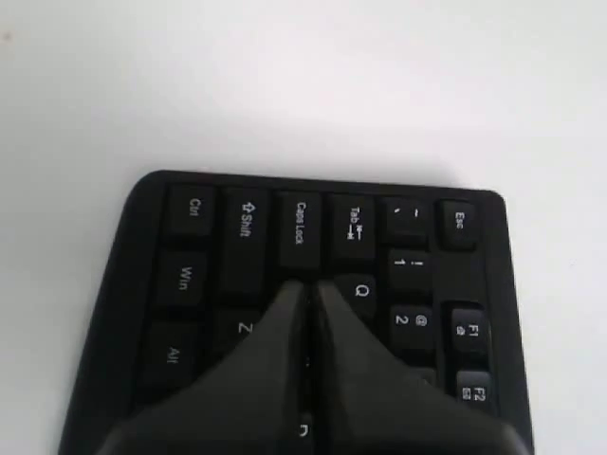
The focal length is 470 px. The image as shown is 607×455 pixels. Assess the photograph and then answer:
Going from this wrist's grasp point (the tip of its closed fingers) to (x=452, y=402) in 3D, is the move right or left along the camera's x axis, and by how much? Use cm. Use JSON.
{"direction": "right", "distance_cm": 1.9}

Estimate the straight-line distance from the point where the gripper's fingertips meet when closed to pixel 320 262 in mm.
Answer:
43

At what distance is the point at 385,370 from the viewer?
0.245 feet

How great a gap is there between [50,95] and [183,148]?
0.059 meters

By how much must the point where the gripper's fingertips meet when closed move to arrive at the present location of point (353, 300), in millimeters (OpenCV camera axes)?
(15, -3, 34)

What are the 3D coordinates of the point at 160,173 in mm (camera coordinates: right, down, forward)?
(-52, -13, 172)

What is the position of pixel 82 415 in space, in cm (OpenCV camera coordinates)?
(-6.6, 6.2, 14.1)

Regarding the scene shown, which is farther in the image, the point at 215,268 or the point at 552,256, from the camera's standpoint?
the point at 552,256

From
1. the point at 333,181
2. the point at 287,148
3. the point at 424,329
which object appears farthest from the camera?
the point at 287,148

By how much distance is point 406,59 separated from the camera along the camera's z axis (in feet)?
0.712

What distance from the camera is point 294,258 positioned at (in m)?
0.158

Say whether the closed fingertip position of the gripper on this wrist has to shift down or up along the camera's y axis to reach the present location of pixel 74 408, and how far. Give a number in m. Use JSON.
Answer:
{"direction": "down", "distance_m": 0.027}

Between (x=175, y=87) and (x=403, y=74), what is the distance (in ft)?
0.333

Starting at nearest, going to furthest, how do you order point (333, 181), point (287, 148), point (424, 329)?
point (424, 329), point (333, 181), point (287, 148)

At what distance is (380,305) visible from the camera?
156mm

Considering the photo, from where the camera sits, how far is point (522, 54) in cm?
22.4

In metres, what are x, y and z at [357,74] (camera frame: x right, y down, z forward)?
(0.025, -0.061, 0.211)

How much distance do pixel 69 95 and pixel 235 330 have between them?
0.122m

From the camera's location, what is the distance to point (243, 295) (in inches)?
6.02

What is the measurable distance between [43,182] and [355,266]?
0.401ft

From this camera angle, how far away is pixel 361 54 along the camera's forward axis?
21.5 centimetres

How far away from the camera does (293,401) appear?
65 millimetres

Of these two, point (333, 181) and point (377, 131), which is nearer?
point (333, 181)

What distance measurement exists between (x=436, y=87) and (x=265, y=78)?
0.078 m

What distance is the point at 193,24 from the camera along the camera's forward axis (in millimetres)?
213

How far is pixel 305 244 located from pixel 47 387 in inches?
3.81

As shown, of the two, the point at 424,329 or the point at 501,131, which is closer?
the point at 424,329
